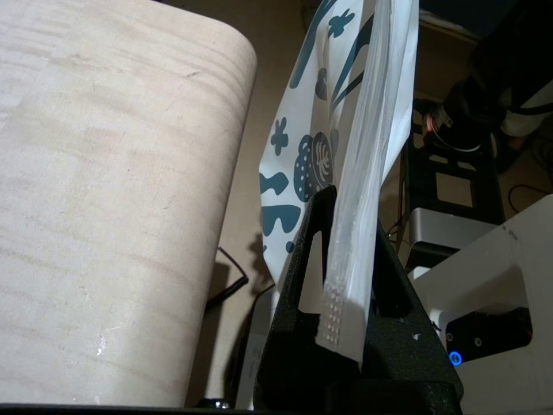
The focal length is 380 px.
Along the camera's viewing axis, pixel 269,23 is one thousand five hundred forty-seven millimetres out.
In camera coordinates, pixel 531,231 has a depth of two hundred sixty-eight millimetres.
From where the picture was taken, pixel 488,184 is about five hundred forty-six millimetres away.
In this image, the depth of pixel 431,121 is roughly five hundred sixty millimetres.
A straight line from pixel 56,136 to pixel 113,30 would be one hundred three millimetres long.
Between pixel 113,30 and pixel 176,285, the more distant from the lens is pixel 113,30.
